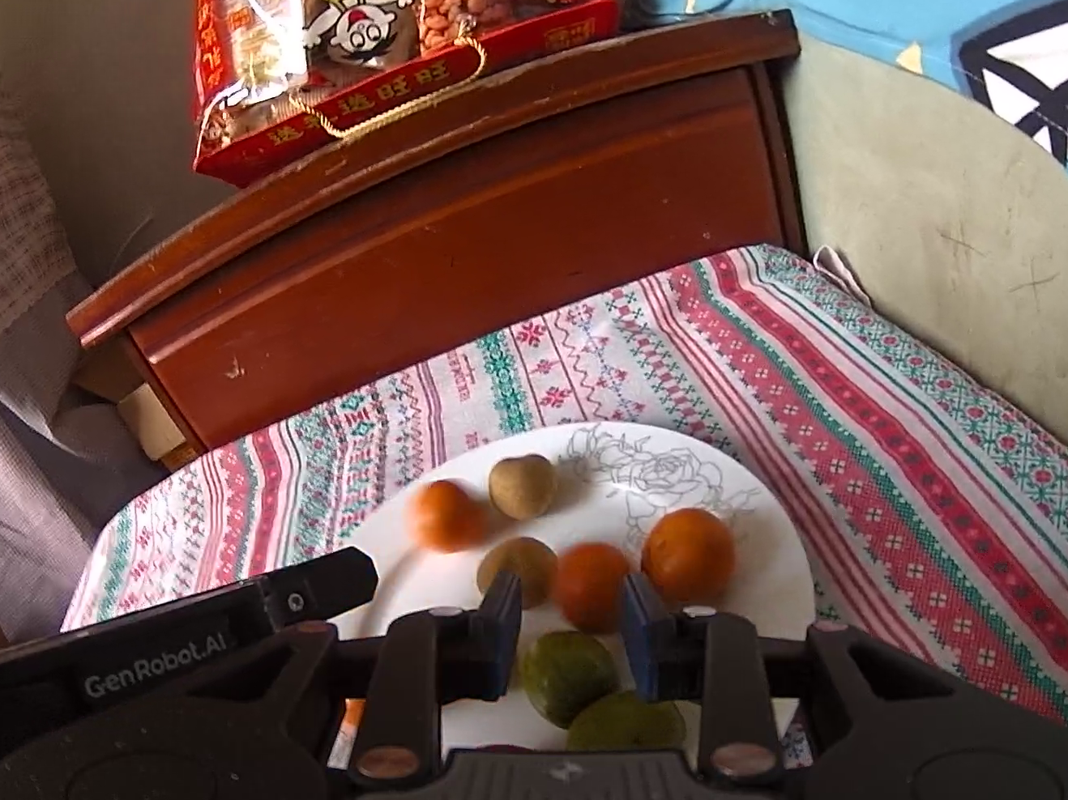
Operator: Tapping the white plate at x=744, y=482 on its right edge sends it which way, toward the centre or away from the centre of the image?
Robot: toward the centre
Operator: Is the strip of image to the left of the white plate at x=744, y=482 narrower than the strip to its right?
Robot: no
